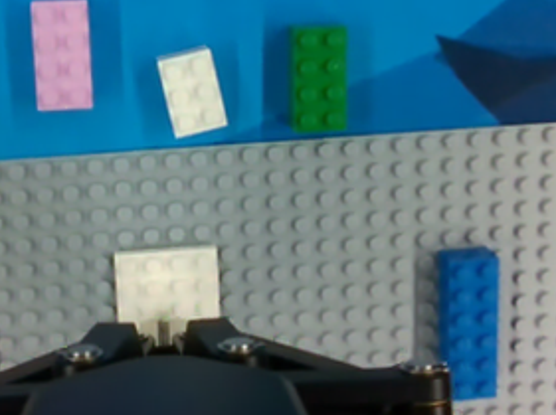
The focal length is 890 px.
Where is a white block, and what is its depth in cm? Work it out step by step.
Location: (186, 68)
Opposite edges: (183, 51), (201, 130)
Span in pixels = √((201 - 183)² + (130 - 51)²) = 81 px
Physical span ≈ 2.5 cm
Depth = focal length × physical span / span in pixels = 890 × 2.5 / 81 = 27.5 cm
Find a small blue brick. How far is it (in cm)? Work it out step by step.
Location: (467, 265)
Opposite edges: (468, 249), (468, 398)
Span in pixels = 398 - 249 = 149 px
Physical span ≈ 5.0 cm
Depth = focal length × physical span / span in pixels = 890 × 5.0 / 149 = 29.9 cm
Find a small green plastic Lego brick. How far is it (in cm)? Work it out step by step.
Location: (317, 44)
Opposite edges: (319, 28), (319, 131)
Span in pixels = 131 - 28 = 103 px
Physical span ≈ 3.1 cm
Depth = focal length × physical span / span in pixels = 890 × 3.1 / 103 = 26.8 cm
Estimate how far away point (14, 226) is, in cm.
27.8
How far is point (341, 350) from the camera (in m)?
0.29
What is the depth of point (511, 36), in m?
0.28
